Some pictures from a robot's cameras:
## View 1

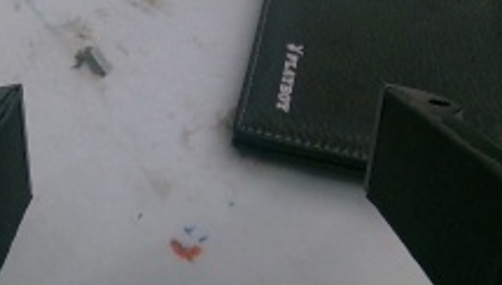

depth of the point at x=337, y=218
Roughly 0.163 meters
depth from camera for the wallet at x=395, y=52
Roughly 0.194 meters
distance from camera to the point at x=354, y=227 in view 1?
Roughly 0.162 meters
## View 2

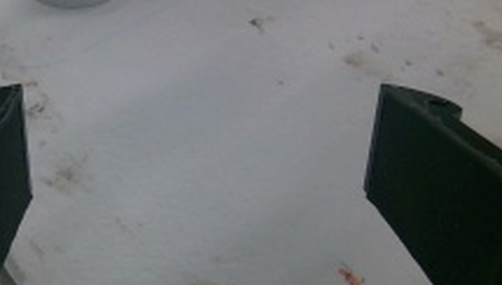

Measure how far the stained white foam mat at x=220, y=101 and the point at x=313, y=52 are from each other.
Roughly 0.058 meters
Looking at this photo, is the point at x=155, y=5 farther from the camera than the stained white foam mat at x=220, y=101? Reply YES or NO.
YES
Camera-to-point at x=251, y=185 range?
Roughly 0.194 meters
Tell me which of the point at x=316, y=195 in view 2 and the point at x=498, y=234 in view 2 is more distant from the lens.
The point at x=316, y=195 in view 2
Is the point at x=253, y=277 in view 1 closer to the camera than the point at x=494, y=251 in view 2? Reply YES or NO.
NO
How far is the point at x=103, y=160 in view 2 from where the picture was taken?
Roughly 0.191 meters
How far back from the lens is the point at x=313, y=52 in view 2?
Roughly 0.249 meters
